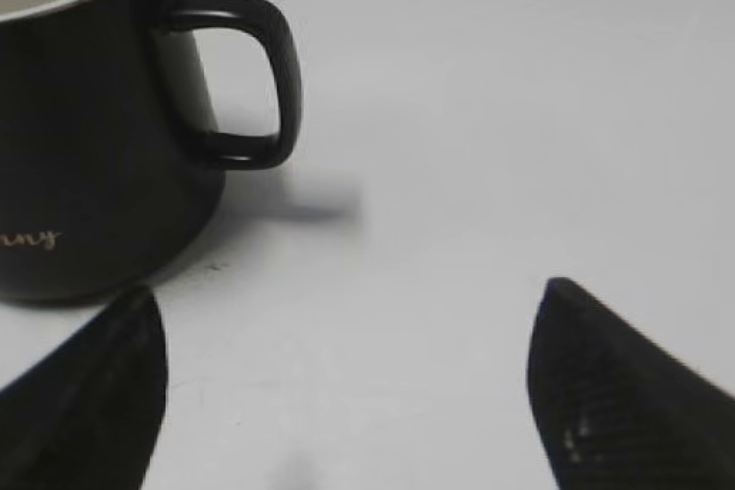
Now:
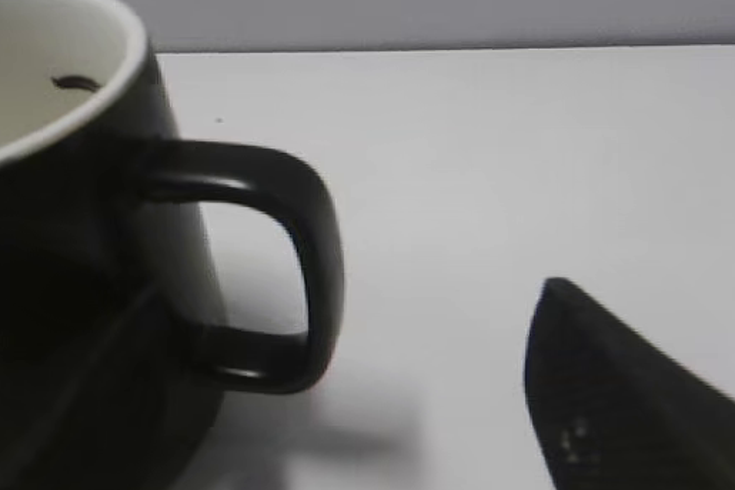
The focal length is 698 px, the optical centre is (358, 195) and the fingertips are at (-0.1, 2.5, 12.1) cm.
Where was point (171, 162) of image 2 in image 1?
[183, 4]
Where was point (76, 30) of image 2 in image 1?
out of view
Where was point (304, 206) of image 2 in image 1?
[272, 27]
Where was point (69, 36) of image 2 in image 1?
out of view
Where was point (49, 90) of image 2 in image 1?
out of view
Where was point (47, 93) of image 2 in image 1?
out of view
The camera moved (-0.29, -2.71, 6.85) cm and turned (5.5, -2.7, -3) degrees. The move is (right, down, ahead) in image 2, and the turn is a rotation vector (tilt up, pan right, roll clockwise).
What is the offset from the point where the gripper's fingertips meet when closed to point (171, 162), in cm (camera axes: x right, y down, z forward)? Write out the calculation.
Match in image 1: (183, 4)
Lens distortion: small
Corrected for the turn = (183, 4) rotated by (-5.5, 2.7, 3) degrees = (229, 68)
Disparity in y = 68 − 162 = -94 px
Pixels from centre = 68 − 195 = -127 px
Depth = (focal length × move down − pixels from centre × move ahead) ÷ disparity = (698 × (-2.71) − (-127) × 6.85) ÷ (-94) = (-1891.58 − (-869.95)) ÷ (-94) = -1021.63 ÷ (-94) = 10.9 cm
Right of the camera = (x − centre x) × depth ÷ focal length = (171 − 358) × 10.9 ÷ 698 = -2.9 cm
Down from the camera = (y − centre y) × depth ÷ focal length = (162 − 195) × 10.9 ÷ 698 = -0.5 cm
Offset = (right, down, depth) − fingertips = (-2.9, -0.5, 10.9) − (-0.1, 2.5, 12.1) = (-2.8, -3.0, -1.2) cm
Between the fingers? no
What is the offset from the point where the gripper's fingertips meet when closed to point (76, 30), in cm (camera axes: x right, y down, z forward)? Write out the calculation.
Match in image 1: out of view, so can't triangulate
Depth by eye ≈ 13.9 cm
Right of the camera = (x − centre x) × depth ÷ focal length = (76 − 358) × 13.9 ÷ 698 = -5.6 cm
Down from the camera = (y − centre y) × depth ÷ focal length = (30 − 195) × 13.9 ÷ 698 = -3.3 cm
Offset = (right, down, depth) − fingertips = (-5.6, -3.3, 13.9) − (-0.1, 2.5, 12.1) = (-5.5, -5.8, 1.8) cm
Between the fingers? no
